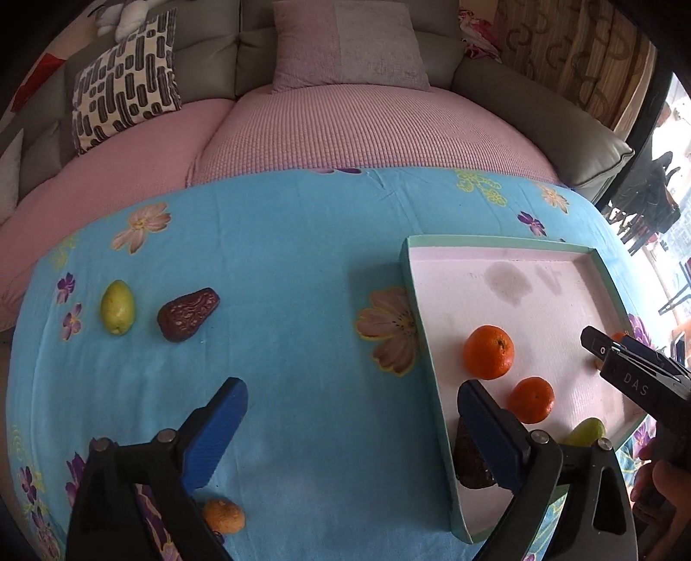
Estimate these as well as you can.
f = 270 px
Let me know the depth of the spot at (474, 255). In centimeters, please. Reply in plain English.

23.3 cm from the camera.

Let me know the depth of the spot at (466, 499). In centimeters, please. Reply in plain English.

13.6 cm from the camera.

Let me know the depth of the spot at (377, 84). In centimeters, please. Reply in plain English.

48.9 cm from the camera.

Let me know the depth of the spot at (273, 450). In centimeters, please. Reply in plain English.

14.9 cm from the camera.

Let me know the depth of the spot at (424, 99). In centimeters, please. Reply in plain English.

46.0 cm from the camera.

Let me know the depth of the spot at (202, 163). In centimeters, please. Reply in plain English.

33.9 cm from the camera.

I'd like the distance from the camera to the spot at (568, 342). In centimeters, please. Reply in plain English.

Somewhere near 20.1 cm.

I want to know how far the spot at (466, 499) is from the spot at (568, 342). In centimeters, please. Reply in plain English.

approx 18.3 cm

